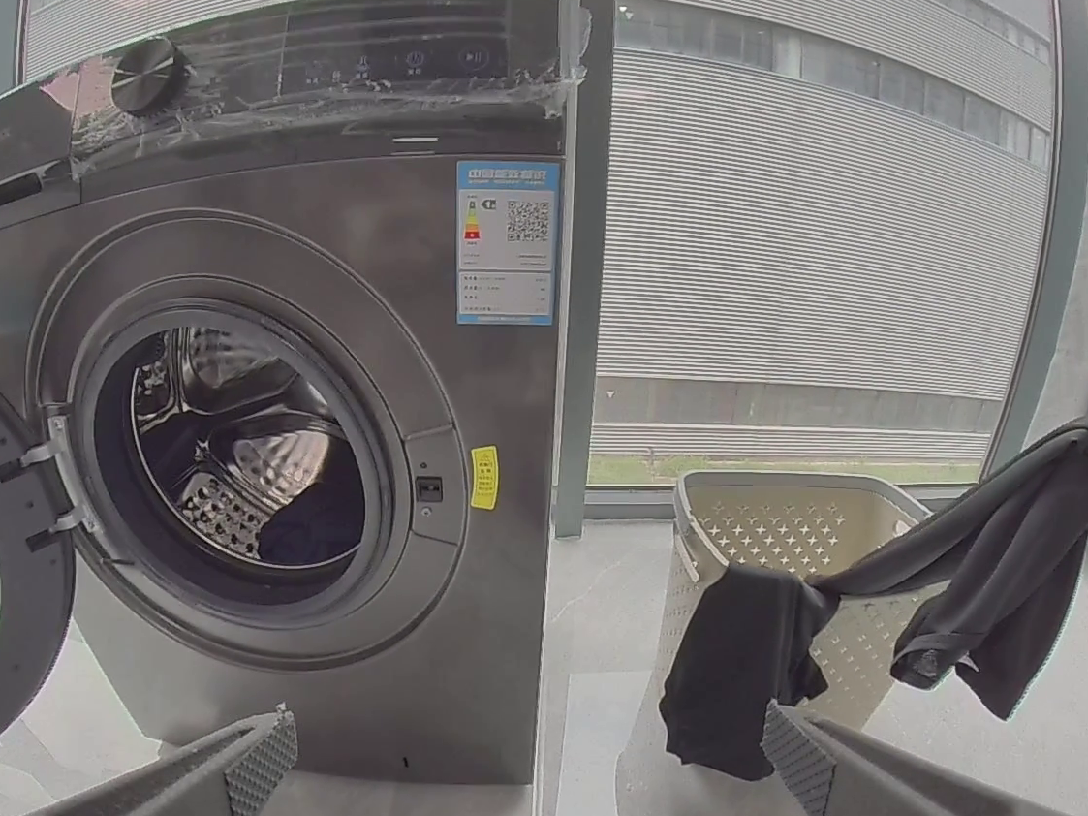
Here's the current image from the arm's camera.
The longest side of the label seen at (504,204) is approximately 10.9 centimeters.
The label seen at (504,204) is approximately 6.7 centimeters in width.
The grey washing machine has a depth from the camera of 32.3 centimeters.
